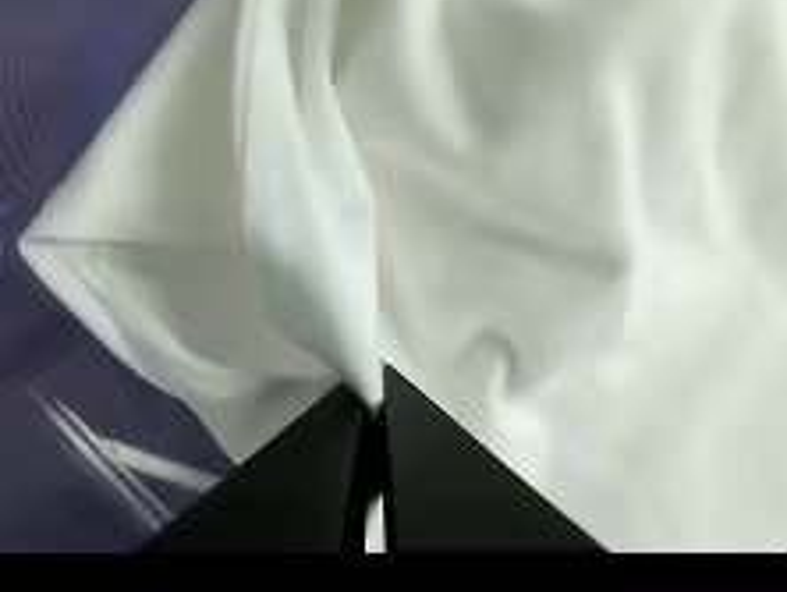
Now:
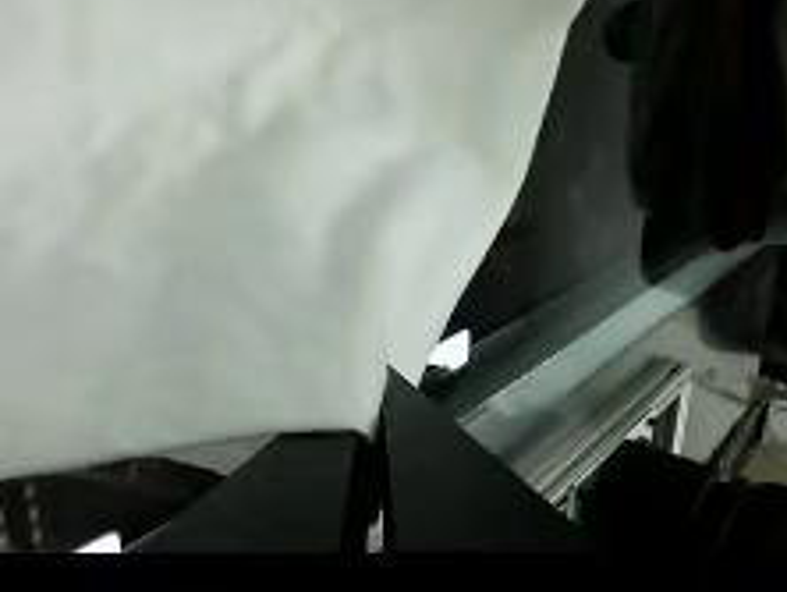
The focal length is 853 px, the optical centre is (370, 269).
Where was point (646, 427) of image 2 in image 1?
out of view
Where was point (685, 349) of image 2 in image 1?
out of view
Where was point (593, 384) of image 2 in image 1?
out of view
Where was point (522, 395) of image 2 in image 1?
out of view
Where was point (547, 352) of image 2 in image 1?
out of view
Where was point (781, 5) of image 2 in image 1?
out of view
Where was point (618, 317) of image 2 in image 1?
out of view
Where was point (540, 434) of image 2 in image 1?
out of view
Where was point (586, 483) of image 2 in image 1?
out of view
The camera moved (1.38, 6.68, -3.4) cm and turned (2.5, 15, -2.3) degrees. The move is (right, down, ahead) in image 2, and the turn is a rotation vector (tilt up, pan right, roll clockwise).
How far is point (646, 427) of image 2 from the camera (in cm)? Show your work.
Match in image 1: out of view, so can't triangulate
Depth by eye: about 69.5 cm
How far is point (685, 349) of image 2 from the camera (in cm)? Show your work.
Match in image 1: out of view, so can't triangulate
Depth by eye: about 78.8 cm
